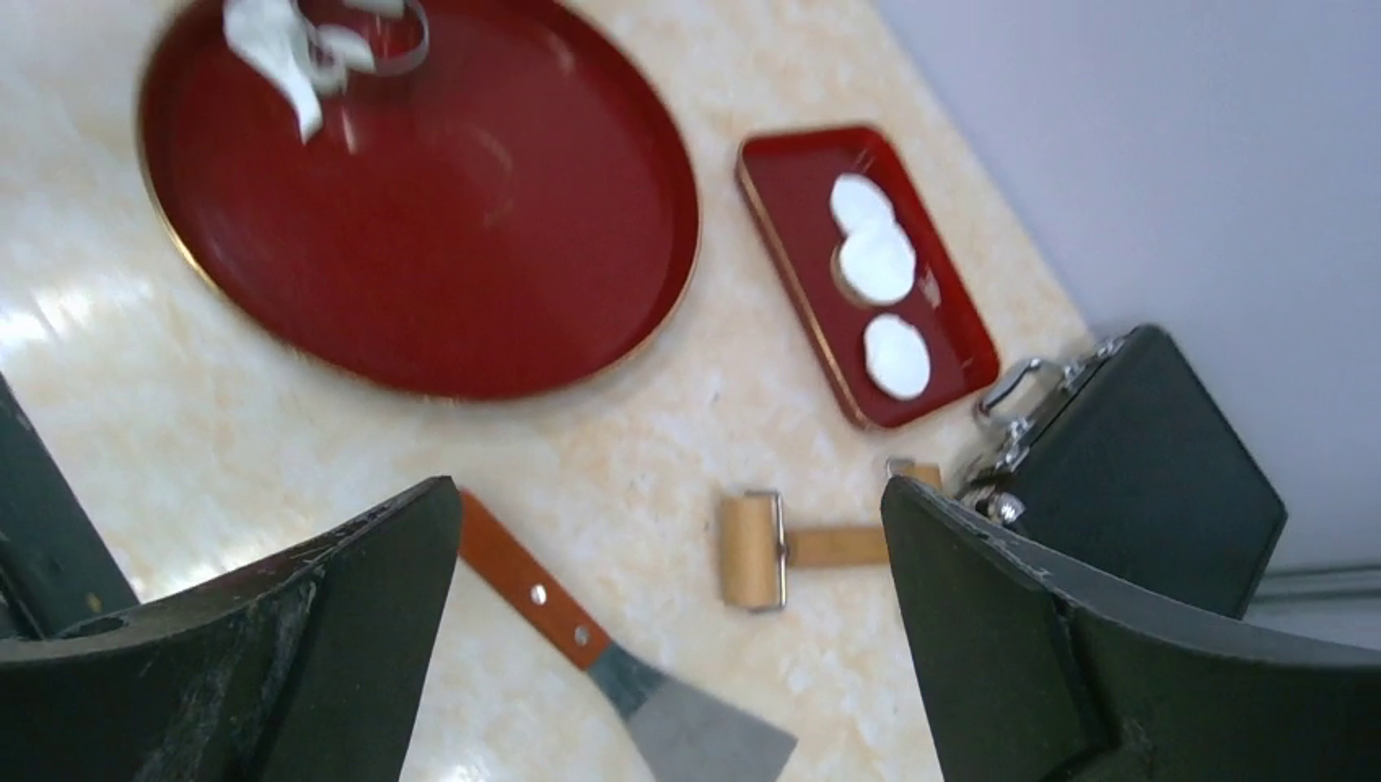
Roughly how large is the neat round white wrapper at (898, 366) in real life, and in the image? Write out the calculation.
True span ≈ 6.8 cm
Edge pixels: (886, 313), (907, 400)
Apparent span = √((907 - 886)² + (400 - 313)²) = 89 px
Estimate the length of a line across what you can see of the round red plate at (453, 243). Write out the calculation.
True span ≈ 29.7 cm
Edge pixels: (155, 199), (696, 199)
Apparent span = 696 - 155 = 541 px
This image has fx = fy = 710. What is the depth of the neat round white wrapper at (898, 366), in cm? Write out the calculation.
Depth = focal length × true span / apparent span = 710 × 6.8 / 89 = 54.2 cm
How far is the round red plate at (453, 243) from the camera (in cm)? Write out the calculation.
Depth = focal length × true span / apparent span = 710 × 29.7 / 541 = 39.0 cm
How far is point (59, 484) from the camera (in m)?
0.297
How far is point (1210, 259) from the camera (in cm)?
57.1
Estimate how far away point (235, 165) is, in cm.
36.3
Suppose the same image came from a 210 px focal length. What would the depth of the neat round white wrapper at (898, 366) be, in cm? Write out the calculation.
Depth = focal length × true span / apparent span = 210 × 6.8 / 89 = 16.0 cm
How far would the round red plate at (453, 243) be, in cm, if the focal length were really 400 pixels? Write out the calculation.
Depth = focal length × true span / apparent span = 400 × 29.7 / 541 = 22.0 cm
